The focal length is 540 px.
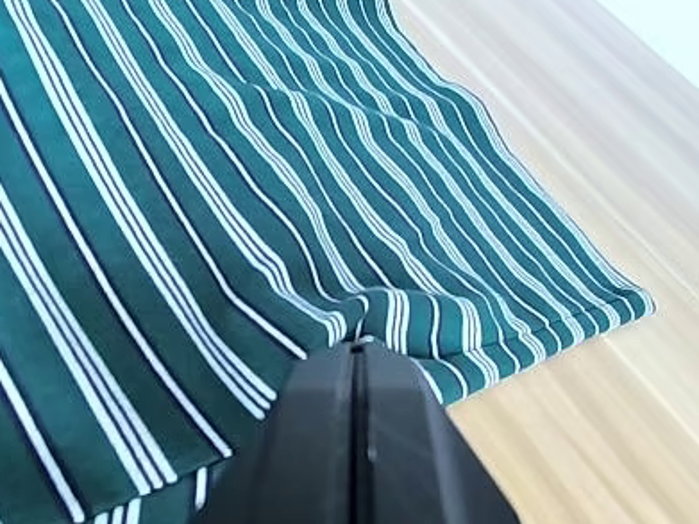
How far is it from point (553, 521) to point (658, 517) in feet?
0.199

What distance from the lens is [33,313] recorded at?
0.512ft

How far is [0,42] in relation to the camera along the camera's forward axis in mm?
220

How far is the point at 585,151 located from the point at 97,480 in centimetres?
41.3

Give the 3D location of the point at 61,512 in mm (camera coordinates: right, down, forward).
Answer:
(-77, 66, 134)

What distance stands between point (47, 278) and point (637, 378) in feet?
0.906

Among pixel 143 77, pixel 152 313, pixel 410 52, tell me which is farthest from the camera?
pixel 410 52

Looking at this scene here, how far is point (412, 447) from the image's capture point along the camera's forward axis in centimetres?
6.6

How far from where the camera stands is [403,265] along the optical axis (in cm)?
25.2

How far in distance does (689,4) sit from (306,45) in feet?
1.648

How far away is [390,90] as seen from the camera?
14.19 inches

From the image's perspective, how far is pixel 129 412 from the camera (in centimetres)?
15.2

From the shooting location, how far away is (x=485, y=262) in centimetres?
29.1

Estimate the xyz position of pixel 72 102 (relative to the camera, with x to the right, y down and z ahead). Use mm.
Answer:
(-110, -63, 216)

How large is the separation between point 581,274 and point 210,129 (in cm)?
22.0

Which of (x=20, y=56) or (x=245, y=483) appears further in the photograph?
(x=20, y=56)

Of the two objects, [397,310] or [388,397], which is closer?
[388,397]

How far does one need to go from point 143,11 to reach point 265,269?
169 millimetres

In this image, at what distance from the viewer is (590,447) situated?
0.236 m

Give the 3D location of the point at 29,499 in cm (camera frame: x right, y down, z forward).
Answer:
(-8.5, 6.3, 13.3)

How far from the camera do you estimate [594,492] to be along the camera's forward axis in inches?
8.68

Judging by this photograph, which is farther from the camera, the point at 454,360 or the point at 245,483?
the point at 454,360

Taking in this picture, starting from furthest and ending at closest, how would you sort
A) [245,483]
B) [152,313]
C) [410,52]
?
[410,52] → [152,313] → [245,483]
